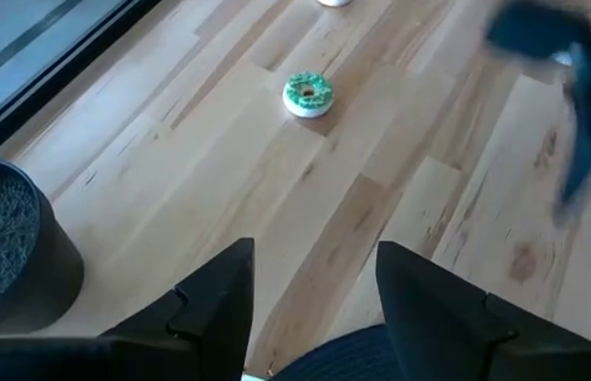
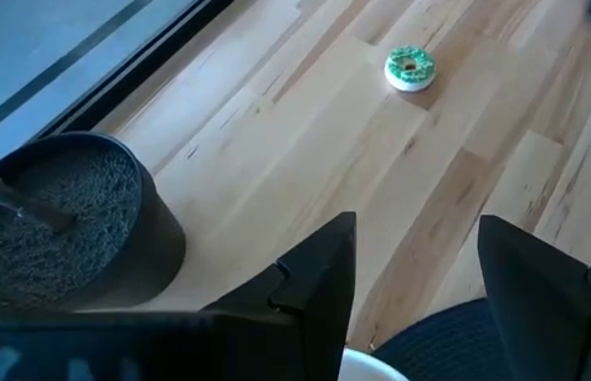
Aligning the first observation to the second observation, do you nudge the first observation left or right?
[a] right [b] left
[a]
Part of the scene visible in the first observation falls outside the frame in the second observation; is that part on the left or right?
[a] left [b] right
[b]
